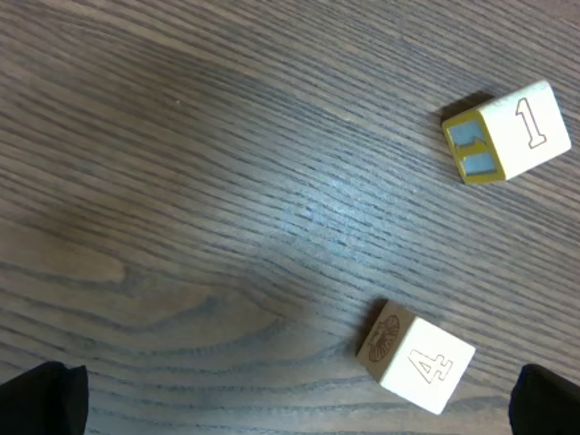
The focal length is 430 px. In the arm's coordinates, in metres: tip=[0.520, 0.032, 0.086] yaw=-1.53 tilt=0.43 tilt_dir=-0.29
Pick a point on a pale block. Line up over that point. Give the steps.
Pale block: at (414, 356)
Spot straight below the gripper: (248, 306)
Offset right in the image: about 0.061 m
Offset up in the image: about -0.014 m
Image right, in the arm's axes = (cos(yaw), sin(yaw)) = (cos(-1.53), sin(-1.53)) = (0.041, -0.999)
Image up, in the arm's axes = (-sin(yaw), cos(yaw)) = (0.999, 0.041)
Move = offset right * image right + offset up * image up = 0.061 * (0.041, -0.999) + (-0.014) * (0.999, 0.041) = (-0.011, -0.062) m
Goal = tip + move = (0.520, 0.032) + (-0.011, -0.062) = (0.509, -0.030) m
Length of the move = sqrt((-0.011)^2 + (-0.062)^2) = 0.063 m
Lined up before the move (within 0.02 m)? 0.063 >= 0.02, so no
